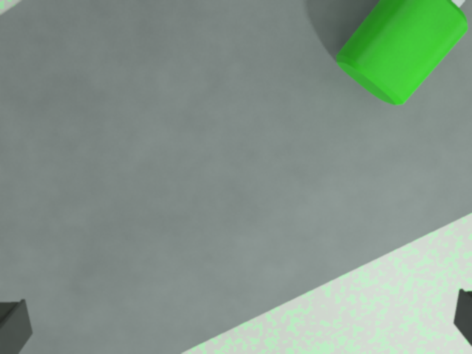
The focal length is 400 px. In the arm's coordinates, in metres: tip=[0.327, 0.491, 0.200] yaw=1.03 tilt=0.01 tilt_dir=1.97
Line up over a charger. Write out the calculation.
Charger: at (401, 45)
Where the gripper would land: (236, 152)
Gap right in the image: about 0.071 m
Gap up in the image: about 0.055 m
Image right, in the arm's axes = (cos(yaw), sin(yaw)) = (cos(1.03), sin(1.03)) = (0.515, 0.857)
Image up, in the arm's axes = (-sin(yaw), cos(yaw)) = (-0.857, 0.515)
Move = gap right * image right + gap up * image up = 0.071 * (0.515, 0.857) + 0.055 * (-0.857, 0.515) = (-0.011, 0.089) m
Target = tip + move = (0.327, 0.491) + (-0.011, 0.089) = (0.316, 0.580) m
Length of the move = sqrt((-0.011)^2 + 0.089^2) = 0.090 m
Lined up to begin with (within 0.02 m)? 0.090 >= 0.02, so no
